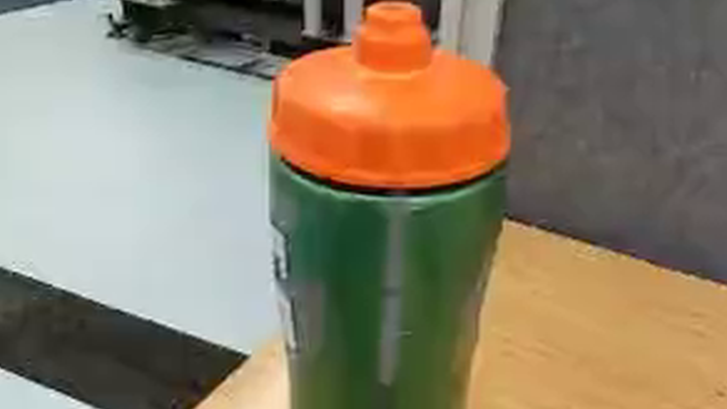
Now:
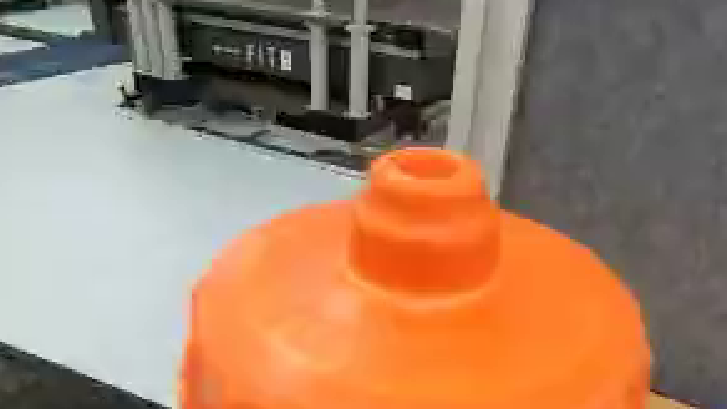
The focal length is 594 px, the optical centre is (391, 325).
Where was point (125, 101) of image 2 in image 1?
[114, 30]
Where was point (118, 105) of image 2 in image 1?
[106, 35]
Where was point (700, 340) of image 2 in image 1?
[681, 205]
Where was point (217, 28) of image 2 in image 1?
out of view
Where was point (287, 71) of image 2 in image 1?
out of view
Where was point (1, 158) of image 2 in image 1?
out of view
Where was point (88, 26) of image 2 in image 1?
out of view
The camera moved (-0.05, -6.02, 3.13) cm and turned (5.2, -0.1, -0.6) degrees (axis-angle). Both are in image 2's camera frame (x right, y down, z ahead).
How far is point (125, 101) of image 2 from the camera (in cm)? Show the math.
Match in image 1: (114, 30)
Lens distortion: small
Without the rotation = (114, 30) rotated by (-5.2, 0.1, 0.6) degrees = (129, 92)
Disparity in y = 92 - 101 = -9 px, too small to triangulate
Depth ≈ 331.0 cm
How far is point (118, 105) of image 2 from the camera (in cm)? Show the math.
Match in image 1: (106, 35)
Lens distortion: small
Without the rotation = (106, 35) rotated by (-5.2, 0.1, 0.6) degrees = (121, 97)
Disparity in y = 97 - 105 = -8 px, too small to triangulate
Depth ≈ 335.8 cm
